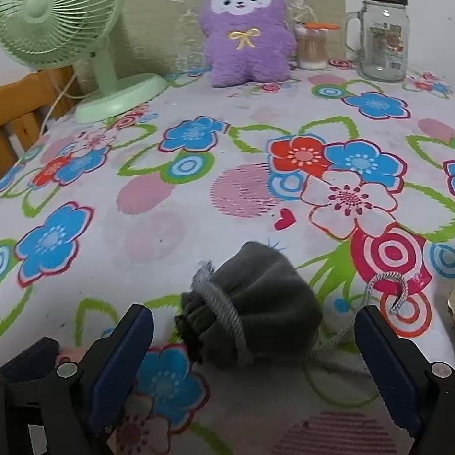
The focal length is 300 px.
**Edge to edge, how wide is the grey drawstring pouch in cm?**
5.7 cm.

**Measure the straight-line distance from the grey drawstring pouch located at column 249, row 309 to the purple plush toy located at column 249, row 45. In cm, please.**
38.9 cm.

